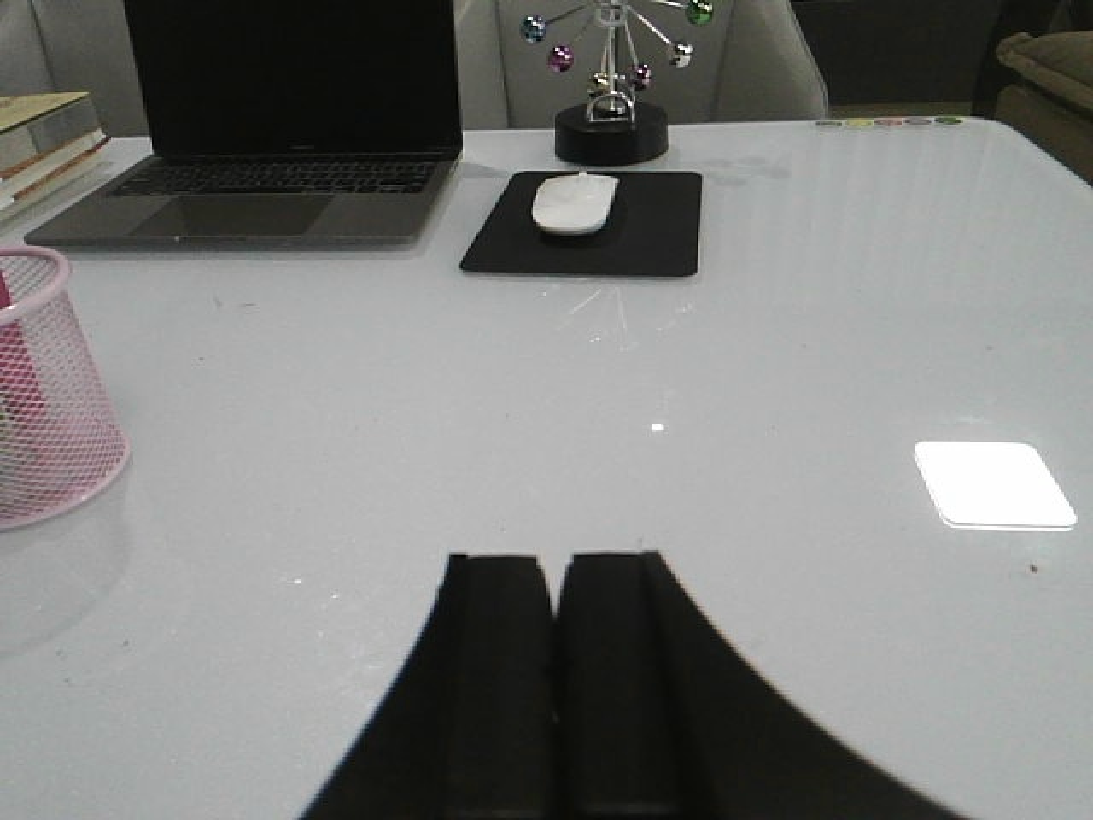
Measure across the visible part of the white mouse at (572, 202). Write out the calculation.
Physical size ≈ 5.8 cm
Endpoints: (535, 196), (609, 209)
Size in the image = √((609 - 535)² + (209 - 196)²) = 75 px
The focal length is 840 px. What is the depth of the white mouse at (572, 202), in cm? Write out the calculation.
Distance from the camera = focal length · physical size / size in the image = 840 · 5.8 / 75 = 65.0 cm
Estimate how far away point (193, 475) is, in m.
0.40
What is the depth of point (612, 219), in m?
0.64
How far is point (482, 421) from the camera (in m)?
0.43
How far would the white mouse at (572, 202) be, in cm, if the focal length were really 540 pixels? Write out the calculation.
Distance from the camera = focal length · physical size / size in the image = 540 · 5.8 / 75 = 41.8 cm
